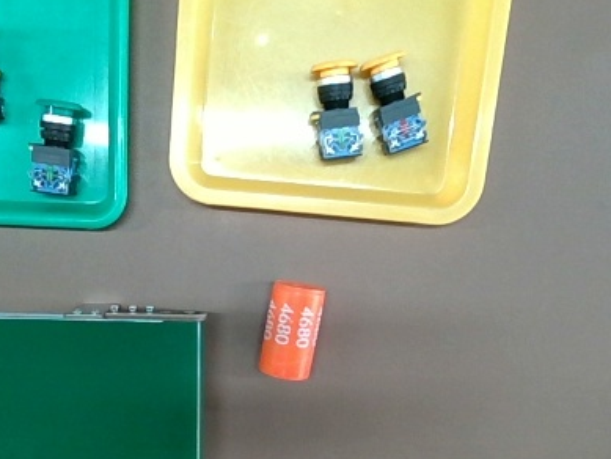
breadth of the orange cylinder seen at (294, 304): 4 cm
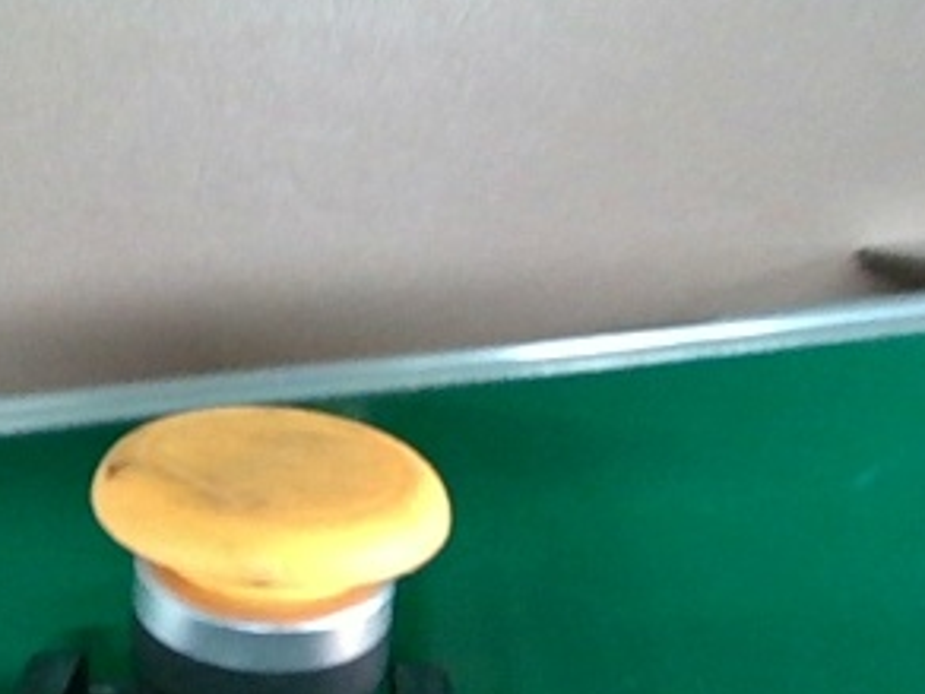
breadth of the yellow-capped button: 4 cm
